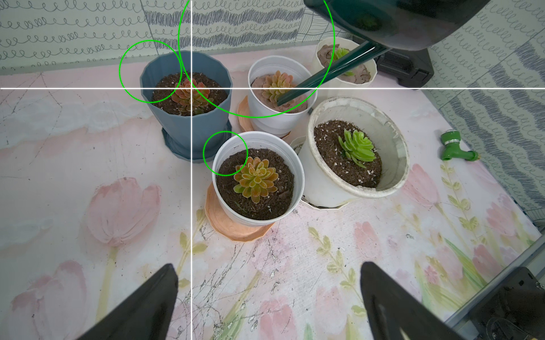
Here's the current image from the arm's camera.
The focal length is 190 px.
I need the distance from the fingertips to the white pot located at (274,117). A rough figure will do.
27 centimetres
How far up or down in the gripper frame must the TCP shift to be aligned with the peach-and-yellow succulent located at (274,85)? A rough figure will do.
up: 5 centimetres
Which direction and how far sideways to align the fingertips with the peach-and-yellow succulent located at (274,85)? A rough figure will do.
right: 1 centimetre
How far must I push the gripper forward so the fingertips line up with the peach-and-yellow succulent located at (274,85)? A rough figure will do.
30 centimetres
